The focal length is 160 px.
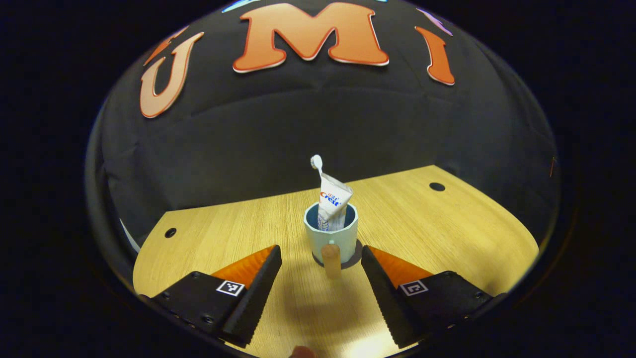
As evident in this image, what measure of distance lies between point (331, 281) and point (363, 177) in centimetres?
32.7

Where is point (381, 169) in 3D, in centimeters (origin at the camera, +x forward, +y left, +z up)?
(44.1, -18.6, 4.8)

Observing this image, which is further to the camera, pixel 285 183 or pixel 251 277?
pixel 285 183

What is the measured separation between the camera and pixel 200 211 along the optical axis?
40.6cm

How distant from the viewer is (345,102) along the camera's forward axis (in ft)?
0.973

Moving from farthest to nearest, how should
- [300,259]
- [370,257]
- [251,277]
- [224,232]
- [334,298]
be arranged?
1. [224,232]
2. [300,259]
3. [334,298]
4. [370,257]
5. [251,277]

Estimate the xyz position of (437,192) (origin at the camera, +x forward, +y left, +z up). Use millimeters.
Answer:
(375, -354, -29)

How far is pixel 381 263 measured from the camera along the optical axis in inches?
4.18

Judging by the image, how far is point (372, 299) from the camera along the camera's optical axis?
0.168 meters

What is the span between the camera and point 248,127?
291 mm

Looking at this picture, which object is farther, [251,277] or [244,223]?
[244,223]

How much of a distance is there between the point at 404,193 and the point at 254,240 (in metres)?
0.403

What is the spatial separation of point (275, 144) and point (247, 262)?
0.927 ft

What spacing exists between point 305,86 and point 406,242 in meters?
0.402

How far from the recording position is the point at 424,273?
0.255ft

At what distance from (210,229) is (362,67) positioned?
58.2 centimetres

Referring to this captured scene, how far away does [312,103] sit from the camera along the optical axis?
28.8 cm

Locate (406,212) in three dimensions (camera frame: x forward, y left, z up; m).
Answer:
(0.332, -0.208, -0.077)

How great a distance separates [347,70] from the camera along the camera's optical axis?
25.0 cm

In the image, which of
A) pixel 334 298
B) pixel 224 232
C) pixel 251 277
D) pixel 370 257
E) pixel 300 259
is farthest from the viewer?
pixel 224 232

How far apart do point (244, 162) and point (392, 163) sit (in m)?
0.401

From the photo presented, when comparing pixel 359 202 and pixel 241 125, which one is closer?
pixel 241 125

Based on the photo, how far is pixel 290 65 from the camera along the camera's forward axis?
0.226 metres
